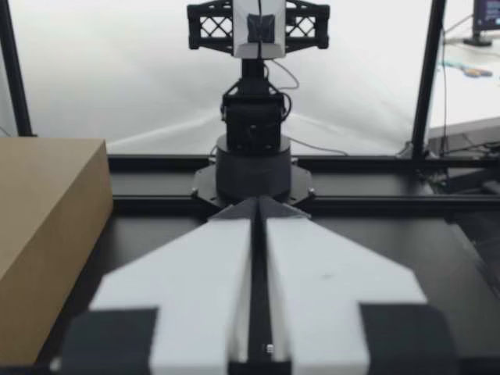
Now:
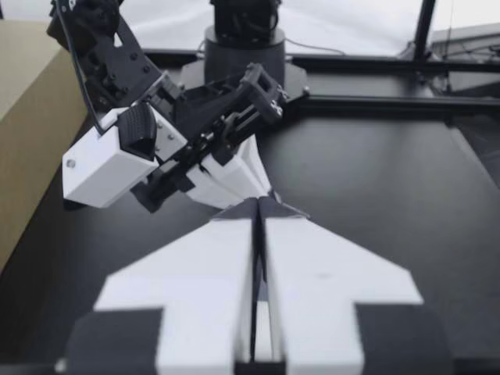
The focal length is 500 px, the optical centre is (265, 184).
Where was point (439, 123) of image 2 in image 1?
[440, 220]
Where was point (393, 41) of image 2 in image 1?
[392, 141]
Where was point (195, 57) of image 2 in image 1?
[207, 161]
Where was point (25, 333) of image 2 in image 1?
out of view
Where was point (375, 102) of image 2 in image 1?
[378, 201]
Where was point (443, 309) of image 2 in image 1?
out of view
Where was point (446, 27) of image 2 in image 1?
[441, 125]
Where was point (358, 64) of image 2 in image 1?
[360, 164]
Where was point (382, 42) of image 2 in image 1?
[382, 142]
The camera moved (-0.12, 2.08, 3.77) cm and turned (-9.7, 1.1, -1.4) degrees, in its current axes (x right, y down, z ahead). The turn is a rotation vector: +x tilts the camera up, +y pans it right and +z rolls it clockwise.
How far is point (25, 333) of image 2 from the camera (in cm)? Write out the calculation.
In image 1: out of view, so can't triangulate
Depth ≈ 41.6 cm
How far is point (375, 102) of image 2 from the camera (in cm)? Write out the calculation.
In image 1: (378, 201)
Lens distortion: small
With the camera's turn undone = (378, 201) rotated by (9.7, -1.1, 1.4) degrees = (369, 119)
Disparity in y = 119 - 102 = 17 px
Pixels from centre = 119 - 184 = -65 px
Depth = (focal length × move down - pixels from centre × move ahead) / disparity = (500 × 2.08 - (-65) × 3.77) / 17 = (1040 - (-245.05)) / 17 = 1285.05 / 17 = 75.6 cm
